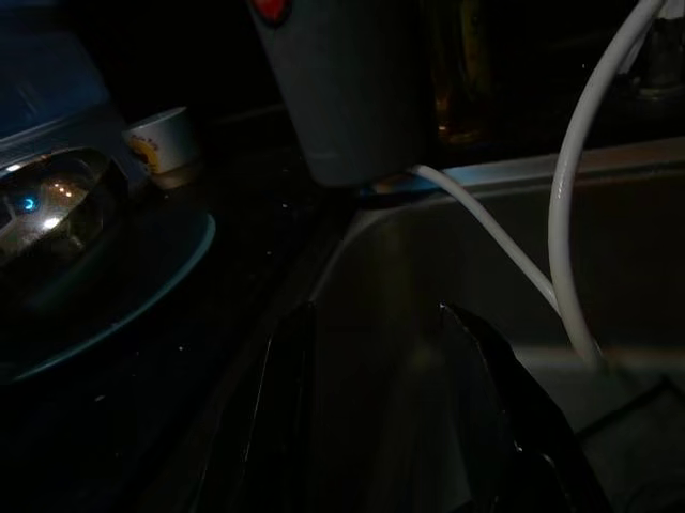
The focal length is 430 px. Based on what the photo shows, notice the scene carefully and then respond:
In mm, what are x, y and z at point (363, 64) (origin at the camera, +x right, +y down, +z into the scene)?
(17, -143, 330)

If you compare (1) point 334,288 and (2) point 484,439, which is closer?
(2) point 484,439

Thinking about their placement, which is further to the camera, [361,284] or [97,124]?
[97,124]

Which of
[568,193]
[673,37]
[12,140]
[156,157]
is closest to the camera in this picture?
[568,193]

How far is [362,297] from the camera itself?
1.187 ft

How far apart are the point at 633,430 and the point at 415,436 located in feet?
0.619

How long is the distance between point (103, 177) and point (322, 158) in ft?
0.571

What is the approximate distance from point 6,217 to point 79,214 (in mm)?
91

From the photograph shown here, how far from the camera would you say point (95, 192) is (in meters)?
0.279

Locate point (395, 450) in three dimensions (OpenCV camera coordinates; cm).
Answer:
(4.9, 18.3, 38.6)

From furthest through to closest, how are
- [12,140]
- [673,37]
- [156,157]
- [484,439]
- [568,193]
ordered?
[156,157]
[12,140]
[673,37]
[568,193]
[484,439]

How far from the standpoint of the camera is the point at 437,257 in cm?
39.3

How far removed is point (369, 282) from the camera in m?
0.370

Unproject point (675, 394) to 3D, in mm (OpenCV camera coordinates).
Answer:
(303, 133, 385)

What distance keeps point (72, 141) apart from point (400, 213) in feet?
1.200

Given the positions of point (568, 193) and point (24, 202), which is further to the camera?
point (24, 202)

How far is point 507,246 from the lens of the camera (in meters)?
0.352

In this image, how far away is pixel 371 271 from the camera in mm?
372

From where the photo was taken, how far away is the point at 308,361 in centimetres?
8.2

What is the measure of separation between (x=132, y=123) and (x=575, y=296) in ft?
1.772

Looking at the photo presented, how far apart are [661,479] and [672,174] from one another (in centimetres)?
23.9

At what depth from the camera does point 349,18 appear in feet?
1.031

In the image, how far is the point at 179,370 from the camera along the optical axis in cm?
22.7
